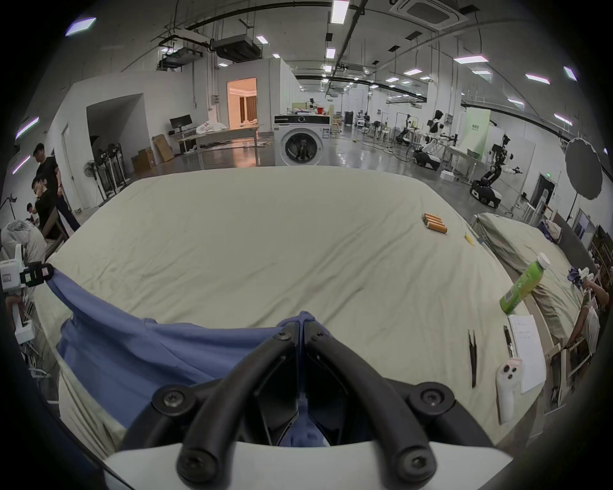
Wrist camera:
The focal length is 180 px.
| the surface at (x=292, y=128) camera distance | 1.641m |
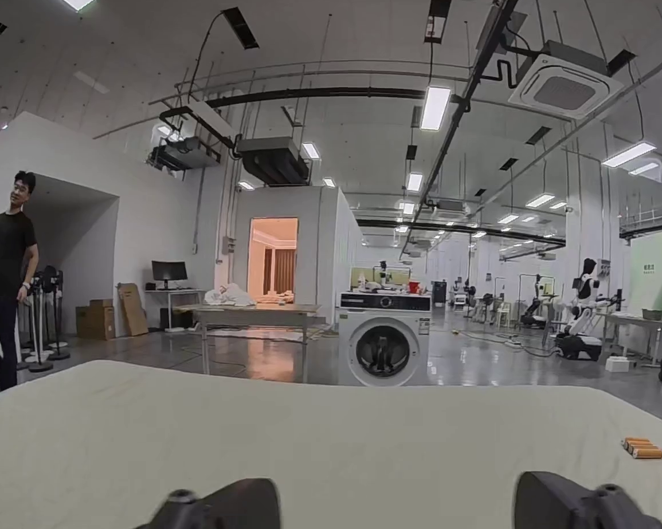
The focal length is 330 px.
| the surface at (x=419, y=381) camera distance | 1.976m |
